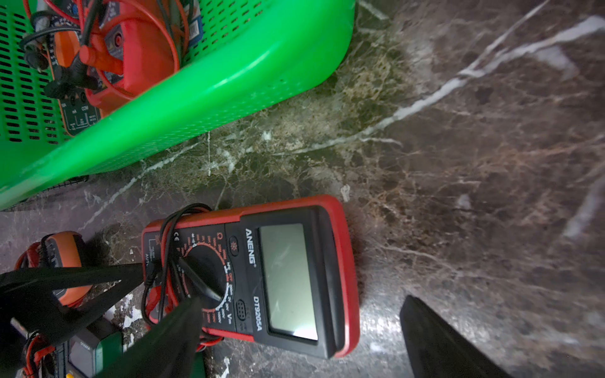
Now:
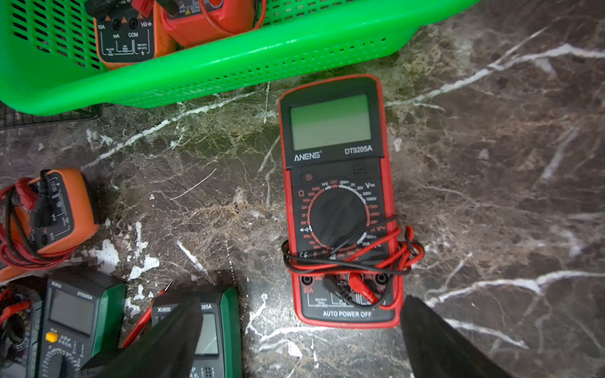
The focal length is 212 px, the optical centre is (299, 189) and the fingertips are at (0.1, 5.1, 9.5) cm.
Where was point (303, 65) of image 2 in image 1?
[218, 118]
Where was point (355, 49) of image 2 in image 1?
[259, 96]
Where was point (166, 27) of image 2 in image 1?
[93, 102]
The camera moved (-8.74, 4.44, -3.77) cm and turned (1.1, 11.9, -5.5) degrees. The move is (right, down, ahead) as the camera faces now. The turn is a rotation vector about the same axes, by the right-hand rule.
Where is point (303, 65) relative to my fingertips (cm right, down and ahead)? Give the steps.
Match in image 1: (218, 118)
Lens distortion: small
With the camera's turn undone = (218, 118) rotated by (-1.1, -11.9, 5.5) degrees = (171, 105)
Disparity in x = 171 − 303 = -132 px
Pixels from centre = 171 − 299 = -128 px
Depth = (focal length × move right − pixels from centre × move ahead) / disparity = (212 × (-8.74) − (-128) × (-3.77)) / (-132) = (-1852.88 − 482.56) / (-132) = -2335.44 / (-132) = 17.7 cm
Right of the camera ≈ 0.3 cm
Down from the camera ≈ -9.7 cm
From the fingertips = (right, down, depth) − fingertips = (0.3, -9.7, 17.7) − (0.1, 5.1, 9.5) = (0.2, -14.8, 8.2) cm
Between the fingers? no
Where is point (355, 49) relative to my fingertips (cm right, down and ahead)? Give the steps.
Match in image 1: (259, 96)
Lens distortion: small
With the camera's turn undone = (259, 96) rotated by (-1.1, -11.9, 5.5) degrees = (221, 90)
Disparity in x = 221 − 355 = -134 px
Pixels from centre = 221 − 299 = -78 px
Depth = (focal length × move right − pixels from centre × move ahead) / disparity = (212 × (-8.74) − (-78) × (-3.77)) / (-134) = (-1852.88 − 294.06) / (-134) = -2146.94 / (-134) = 16.0 cm
Right of the camera ≈ 4.2 cm
Down from the camera ≈ -9.8 cm
From the fingertips = (right, down, depth) − fingertips = (4.2, -9.8, 16.0) − (0.1, 5.1, 9.5) = (4.1, -14.9, 6.5) cm
Between the fingers? no
